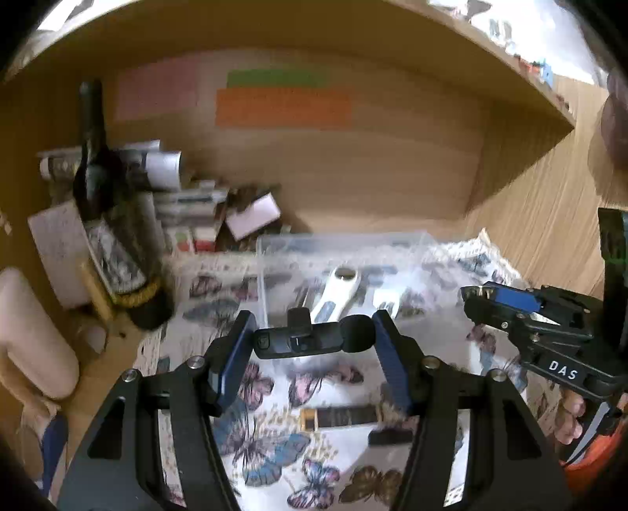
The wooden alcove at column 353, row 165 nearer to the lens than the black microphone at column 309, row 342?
No
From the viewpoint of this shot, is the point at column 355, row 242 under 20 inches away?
Yes
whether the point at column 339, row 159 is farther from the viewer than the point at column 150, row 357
Yes
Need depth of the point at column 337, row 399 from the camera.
About 8.0 inches
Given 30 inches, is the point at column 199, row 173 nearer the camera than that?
Yes
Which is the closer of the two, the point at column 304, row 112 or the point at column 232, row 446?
The point at column 232, row 446
